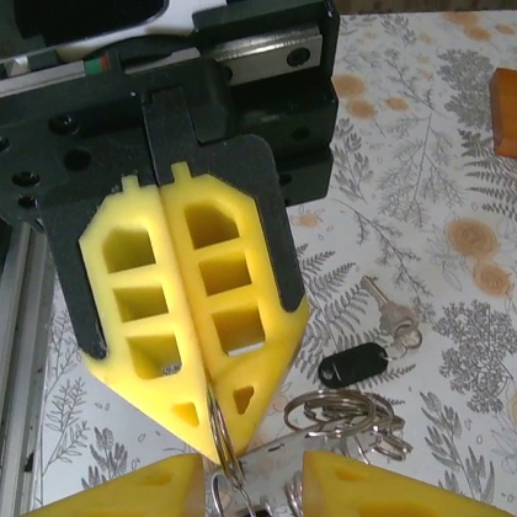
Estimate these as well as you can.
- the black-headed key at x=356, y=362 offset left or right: right by 7.0 cm
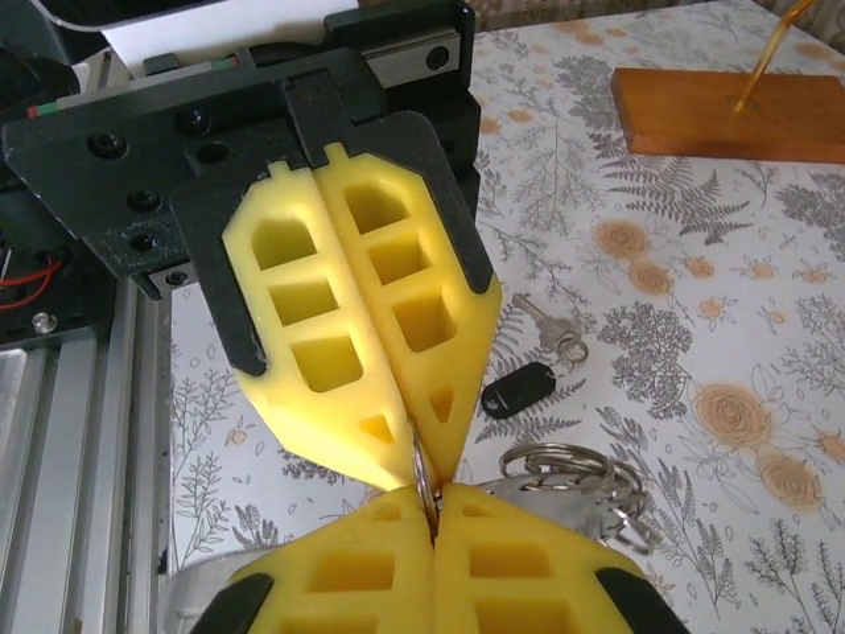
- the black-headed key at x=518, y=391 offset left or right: right by 5.3 cm
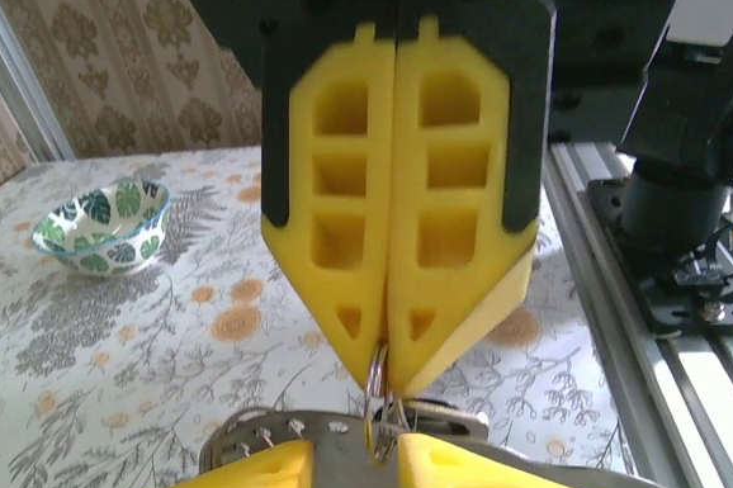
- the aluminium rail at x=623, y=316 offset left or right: right by 18.7 cm
